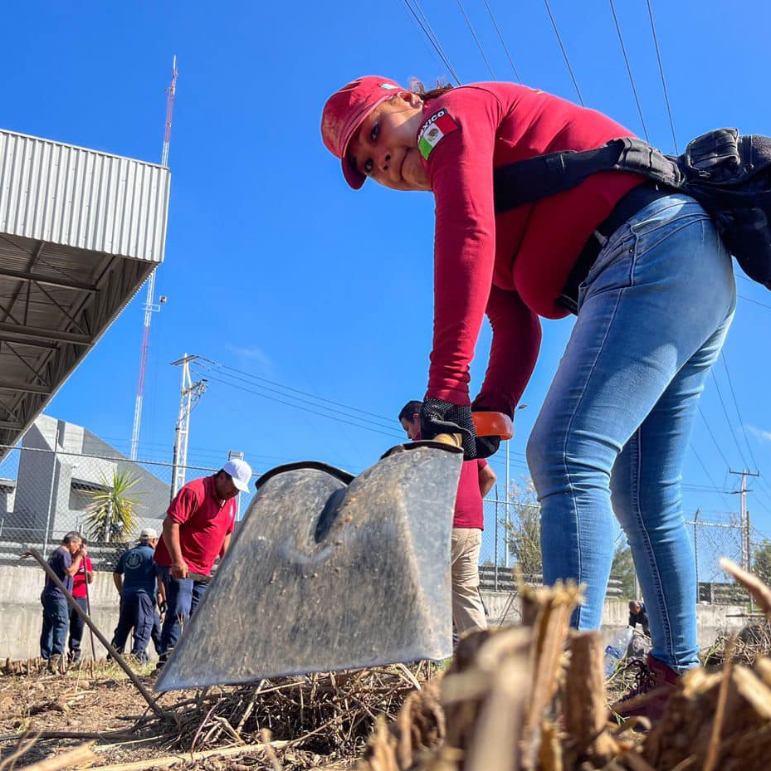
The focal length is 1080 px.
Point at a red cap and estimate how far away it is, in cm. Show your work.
Pixel: (353, 118)
Edges: (341, 171), (370, 77)
Size in the image = sqrt((370 - 341)**2 + (171 - 77)**2) = 98 px
Real size ~ 18.5 cm
Depth = focal length * real size / size in the image = 1080 * 18.5 / 98 = 203.9 cm
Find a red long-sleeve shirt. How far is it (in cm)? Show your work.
Pixel: (508, 240)
Edges: (481, 402), (527, 89)
Size in the image = sqrt((527 - 481)**2 + (402 - 89)**2) = 316 px
Real size ~ 55.4 cm
Depth = focal length * real size / size in the image = 1080 * 55.4 / 316 = 189.3 cm
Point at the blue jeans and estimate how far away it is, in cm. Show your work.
Pixel: (634, 418)
Edges: (594, 629), (662, 199)
Size in the image = sqrt((662 - 594)**2 + (629 - 199)**2) = 435 px
Real size ~ 71.4 cm
Depth = focal length * real size / size in the image = 1080 * 71.4 / 435 = 177.3 cm
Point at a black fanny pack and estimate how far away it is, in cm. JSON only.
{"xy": [716, 182], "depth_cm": 188.9}
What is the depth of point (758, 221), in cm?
186.1
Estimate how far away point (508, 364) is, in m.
2.205
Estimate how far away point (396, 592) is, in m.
1.392
